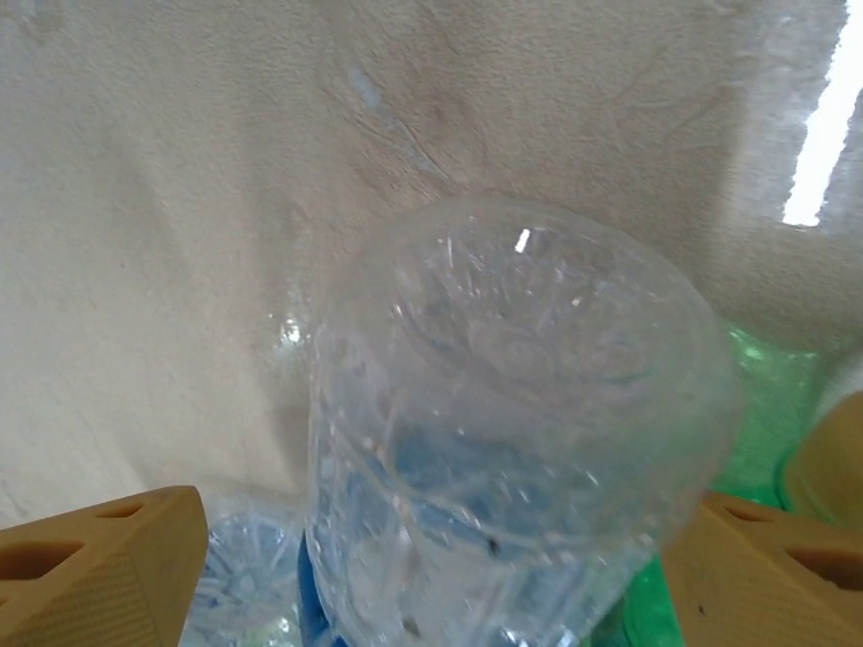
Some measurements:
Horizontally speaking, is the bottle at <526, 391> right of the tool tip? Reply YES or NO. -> YES
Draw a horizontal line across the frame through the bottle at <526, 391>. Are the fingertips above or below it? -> below
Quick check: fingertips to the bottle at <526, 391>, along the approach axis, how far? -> 1.7cm
